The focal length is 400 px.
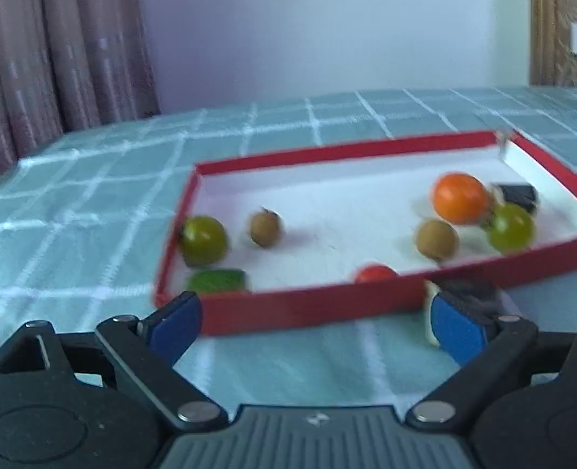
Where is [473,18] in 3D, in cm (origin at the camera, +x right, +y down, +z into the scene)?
(52.7, -61.3, 94.0)

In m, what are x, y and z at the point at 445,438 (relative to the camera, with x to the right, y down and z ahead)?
(0.024, 0.032, 0.053)

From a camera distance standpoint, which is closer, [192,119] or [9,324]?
[9,324]

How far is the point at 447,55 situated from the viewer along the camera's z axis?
3.355 feet

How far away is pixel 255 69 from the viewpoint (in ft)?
3.905

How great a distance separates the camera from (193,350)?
0.722ft

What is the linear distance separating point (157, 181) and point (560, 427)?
1.418 feet

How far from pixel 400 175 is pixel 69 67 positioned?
3.088 ft

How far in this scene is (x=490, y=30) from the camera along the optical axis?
3.097ft

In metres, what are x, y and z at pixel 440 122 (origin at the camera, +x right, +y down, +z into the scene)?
(0.206, -0.150, 0.502)

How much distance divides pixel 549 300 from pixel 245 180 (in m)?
0.275

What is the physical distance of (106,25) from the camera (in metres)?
1.060

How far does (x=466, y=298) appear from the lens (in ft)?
0.607

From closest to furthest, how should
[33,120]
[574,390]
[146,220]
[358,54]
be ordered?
[574,390]
[146,220]
[33,120]
[358,54]

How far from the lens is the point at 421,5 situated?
37.94 inches

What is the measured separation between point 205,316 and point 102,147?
1.472 feet

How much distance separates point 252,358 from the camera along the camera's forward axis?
0.211 m

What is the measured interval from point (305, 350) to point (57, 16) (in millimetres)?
1053

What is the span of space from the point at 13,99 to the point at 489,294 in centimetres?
97.9

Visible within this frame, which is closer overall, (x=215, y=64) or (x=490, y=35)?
(x=490, y=35)

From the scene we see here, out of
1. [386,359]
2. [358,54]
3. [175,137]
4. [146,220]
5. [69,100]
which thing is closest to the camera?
[386,359]

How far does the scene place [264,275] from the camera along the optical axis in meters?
0.269

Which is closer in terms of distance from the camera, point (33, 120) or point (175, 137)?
point (175, 137)
